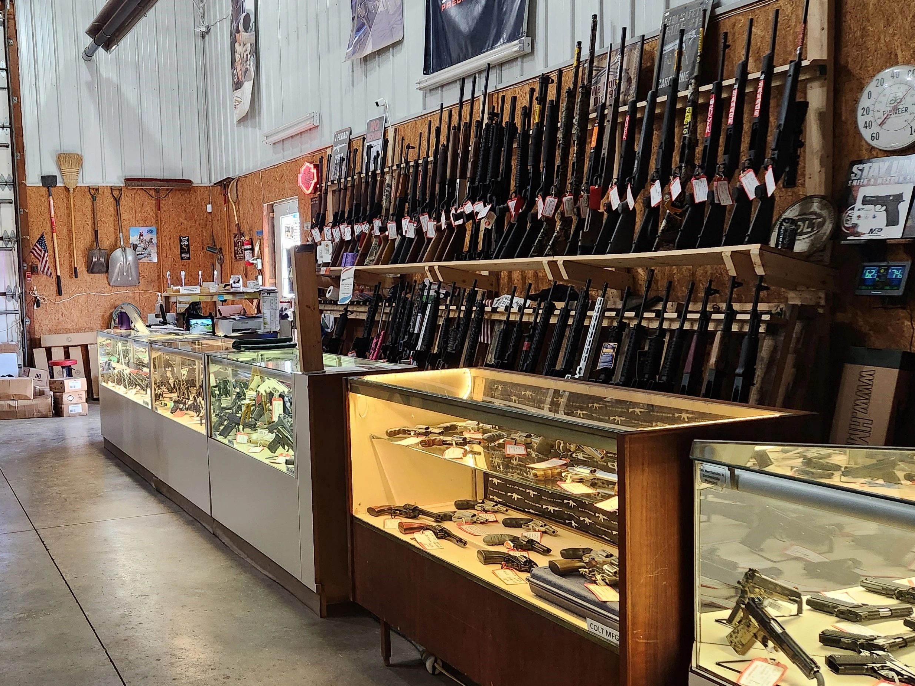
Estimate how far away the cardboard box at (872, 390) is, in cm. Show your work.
Edges: (882, 348), (862, 445)
Actual size ≈ 34.5 cm
Size in pixels = √((882 - 862)² + (445 - 348)²) = 99 px
Focal length ≈ 890 px
Distance = focal length × actual size / size in pixels = 890 × 34.5 / 99 = 310.2 cm
